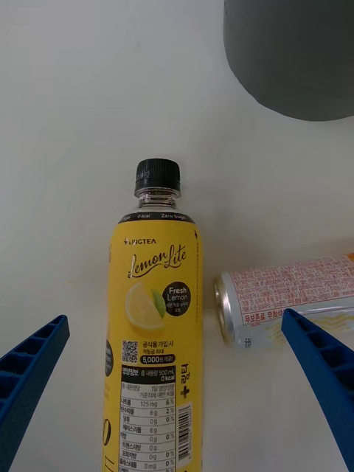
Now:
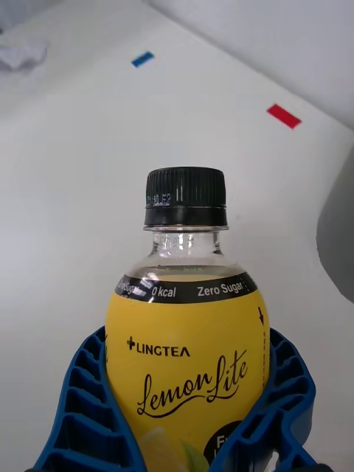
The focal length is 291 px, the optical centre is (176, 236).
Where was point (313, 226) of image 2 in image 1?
[220, 31]
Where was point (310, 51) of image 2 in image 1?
out of view
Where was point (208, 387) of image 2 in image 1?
moved
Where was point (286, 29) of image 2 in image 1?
out of view
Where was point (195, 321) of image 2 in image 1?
moved
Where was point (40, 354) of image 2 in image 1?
out of view
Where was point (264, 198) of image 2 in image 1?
[159, 7]
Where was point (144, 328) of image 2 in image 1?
moved
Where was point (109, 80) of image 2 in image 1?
out of view
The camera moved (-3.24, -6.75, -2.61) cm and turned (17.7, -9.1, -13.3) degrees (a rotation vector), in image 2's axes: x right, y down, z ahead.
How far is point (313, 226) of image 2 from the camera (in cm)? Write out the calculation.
In image 1: (220, 31)
Lens distortion: small
Corrected for the turn = (220, 31) rotated by (-17.7, 9.1, 13.3) degrees = (291, 156)
Parallax in y = 156 − 226 = -70 px
Pixels from centre = 156 − 236 = -80 px
Depth = (focal length × move down − pixels from centre × move ahead) ÷ parallax = (291 × (-6.75) − (-80) × (-2.61)) ÷ (-70) = (-1964.25 − 208.8) ÷ (-70) = -2173.05 ÷ (-70) = 31.0 cm
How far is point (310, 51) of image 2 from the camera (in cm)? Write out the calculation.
In image 1: out of view, so can't triangulate
Depth by eye ≈ 32.8 cm
